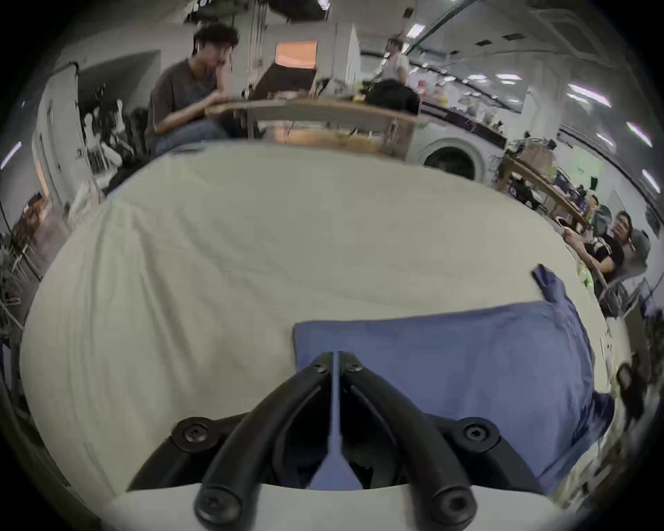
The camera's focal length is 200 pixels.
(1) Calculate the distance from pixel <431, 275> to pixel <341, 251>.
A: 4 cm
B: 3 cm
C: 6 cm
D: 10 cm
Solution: D
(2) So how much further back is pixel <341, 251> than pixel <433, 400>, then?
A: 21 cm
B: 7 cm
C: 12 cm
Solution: B
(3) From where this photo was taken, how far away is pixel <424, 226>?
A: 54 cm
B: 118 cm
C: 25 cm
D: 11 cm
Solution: C
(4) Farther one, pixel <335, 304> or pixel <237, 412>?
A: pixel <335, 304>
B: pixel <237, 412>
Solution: A
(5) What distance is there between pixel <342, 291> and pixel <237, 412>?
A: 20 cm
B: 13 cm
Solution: B
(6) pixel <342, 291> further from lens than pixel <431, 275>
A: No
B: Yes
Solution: A
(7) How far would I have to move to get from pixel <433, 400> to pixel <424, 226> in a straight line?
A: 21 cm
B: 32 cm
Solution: A
